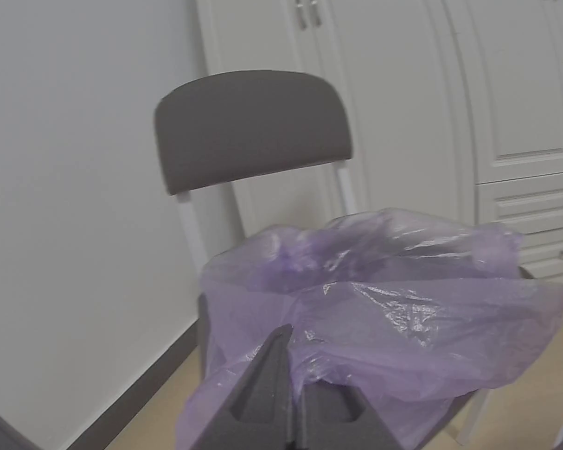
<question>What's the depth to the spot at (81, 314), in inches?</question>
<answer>About 20.4 in.</answer>
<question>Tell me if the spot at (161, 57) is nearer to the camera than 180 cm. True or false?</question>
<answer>true</answer>
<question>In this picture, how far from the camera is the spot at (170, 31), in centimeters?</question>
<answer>That's 82.5 cm.</answer>
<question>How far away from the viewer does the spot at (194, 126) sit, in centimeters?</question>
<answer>Close to 37.4 cm.</answer>
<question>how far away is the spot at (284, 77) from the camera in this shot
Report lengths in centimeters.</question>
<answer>About 42.7 cm from the camera.</answer>
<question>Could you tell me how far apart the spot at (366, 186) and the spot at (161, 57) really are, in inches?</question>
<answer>My estimate is 37.6 in.</answer>
